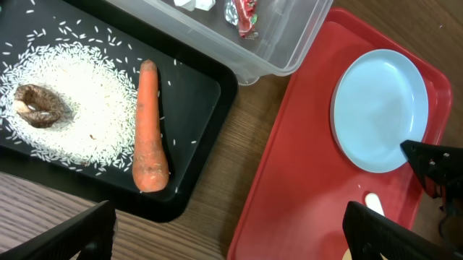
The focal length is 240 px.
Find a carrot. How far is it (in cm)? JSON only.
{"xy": [150, 172], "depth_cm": 24.5}
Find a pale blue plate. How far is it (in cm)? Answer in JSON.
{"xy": [380, 96], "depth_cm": 37.0}
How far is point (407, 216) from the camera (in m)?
0.39
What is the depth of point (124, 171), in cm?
27.2
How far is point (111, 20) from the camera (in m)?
0.25
